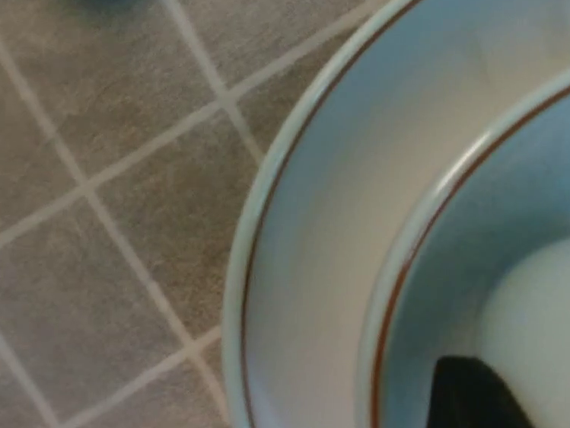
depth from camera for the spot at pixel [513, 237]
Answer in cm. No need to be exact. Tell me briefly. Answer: Looking through the camera, the spot at pixel [513, 237] is about 14 centimeters away.
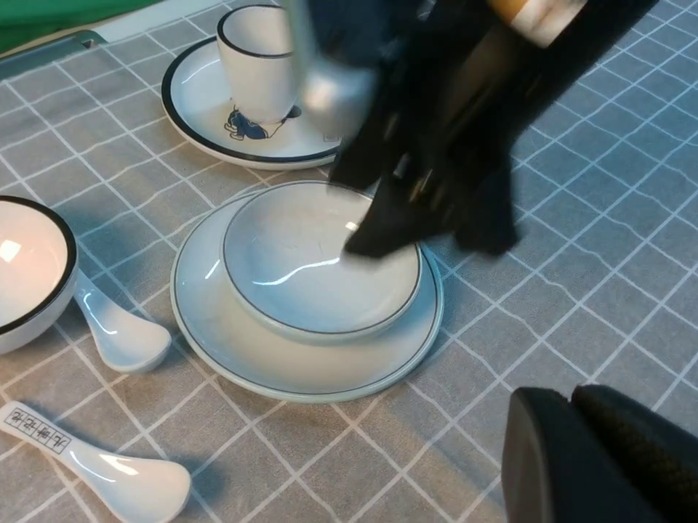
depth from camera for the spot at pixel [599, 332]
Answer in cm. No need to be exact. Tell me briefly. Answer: Looking through the camera, the spot at pixel [599, 332] is about 47 centimeters away.
